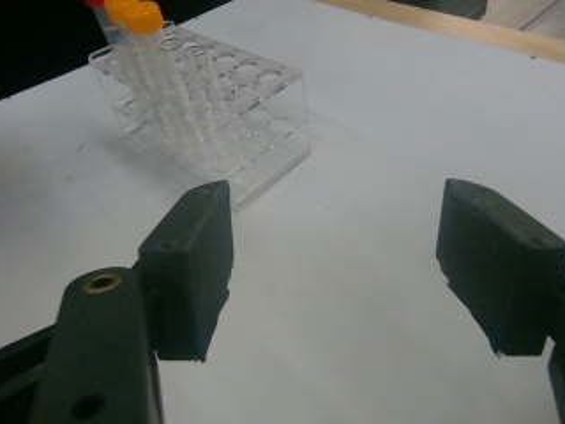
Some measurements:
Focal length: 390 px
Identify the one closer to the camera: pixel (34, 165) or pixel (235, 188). Pixel (235, 188)
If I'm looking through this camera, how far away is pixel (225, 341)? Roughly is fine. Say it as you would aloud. Eight inches
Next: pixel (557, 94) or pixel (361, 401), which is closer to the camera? Pixel (361, 401)
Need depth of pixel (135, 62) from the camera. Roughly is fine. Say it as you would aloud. Ten inches
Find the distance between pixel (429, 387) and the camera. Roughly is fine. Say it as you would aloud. Seven inches
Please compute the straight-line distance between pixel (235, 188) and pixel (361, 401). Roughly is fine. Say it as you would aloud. Seven inches
